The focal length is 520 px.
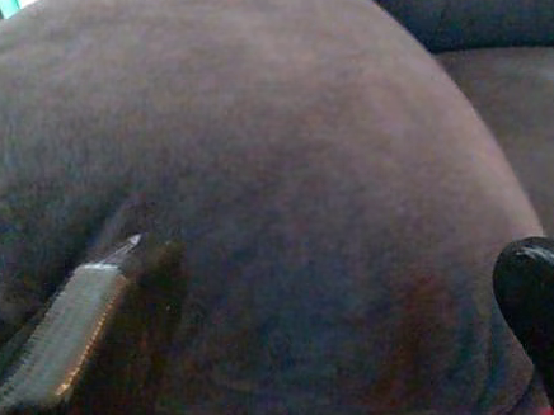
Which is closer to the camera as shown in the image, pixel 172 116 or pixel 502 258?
pixel 502 258

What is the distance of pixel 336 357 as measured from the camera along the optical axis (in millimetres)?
154

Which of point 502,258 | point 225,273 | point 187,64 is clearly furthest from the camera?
point 187,64

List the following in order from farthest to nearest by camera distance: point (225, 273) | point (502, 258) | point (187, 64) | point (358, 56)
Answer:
point (358, 56), point (187, 64), point (225, 273), point (502, 258)

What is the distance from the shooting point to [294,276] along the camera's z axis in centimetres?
14.5

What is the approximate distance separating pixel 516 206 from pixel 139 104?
0.136 metres

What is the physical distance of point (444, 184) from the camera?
0.167 meters

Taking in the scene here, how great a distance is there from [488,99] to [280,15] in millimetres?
310

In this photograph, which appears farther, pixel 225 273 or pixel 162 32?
pixel 162 32

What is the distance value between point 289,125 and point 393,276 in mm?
56

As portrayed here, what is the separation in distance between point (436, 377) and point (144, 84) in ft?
0.430

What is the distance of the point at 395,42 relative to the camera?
0.258 meters

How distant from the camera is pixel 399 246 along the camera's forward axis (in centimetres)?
15.0

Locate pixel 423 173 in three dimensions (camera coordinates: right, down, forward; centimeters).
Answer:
(4.8, -1.1, 16.6)

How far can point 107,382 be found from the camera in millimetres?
67

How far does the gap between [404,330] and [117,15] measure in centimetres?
15.8

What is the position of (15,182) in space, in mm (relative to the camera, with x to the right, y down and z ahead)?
(-71, -7, 144)

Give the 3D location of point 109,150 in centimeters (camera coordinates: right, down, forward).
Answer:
(-4.6, -1.6, 14.6)

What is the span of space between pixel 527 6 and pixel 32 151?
644mm

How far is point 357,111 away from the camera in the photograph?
174 mm

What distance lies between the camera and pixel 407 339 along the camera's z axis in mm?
153

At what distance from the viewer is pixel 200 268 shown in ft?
0.472
